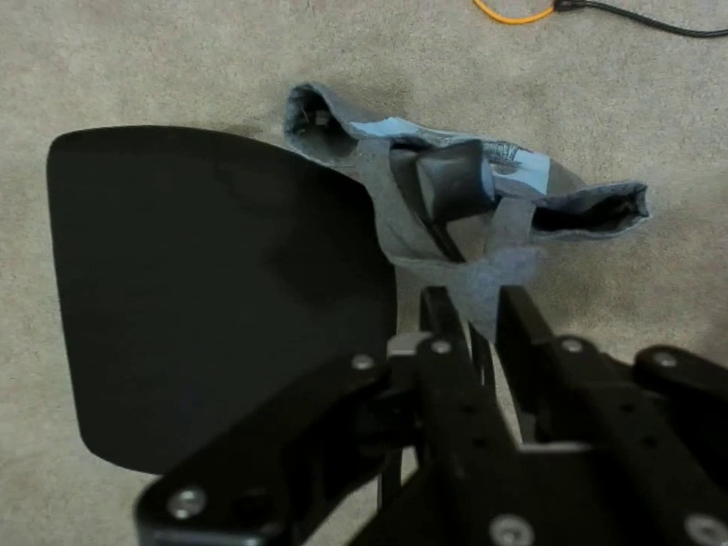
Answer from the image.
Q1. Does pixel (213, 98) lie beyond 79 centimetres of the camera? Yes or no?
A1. Yes.

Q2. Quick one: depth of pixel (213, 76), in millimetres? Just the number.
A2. 1086

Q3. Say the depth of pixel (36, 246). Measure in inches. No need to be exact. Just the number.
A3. 49

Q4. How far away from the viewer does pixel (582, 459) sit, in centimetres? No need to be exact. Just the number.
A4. 9

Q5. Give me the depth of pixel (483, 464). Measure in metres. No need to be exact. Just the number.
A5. 0.08

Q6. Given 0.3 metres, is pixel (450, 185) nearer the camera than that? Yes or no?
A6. Yes.

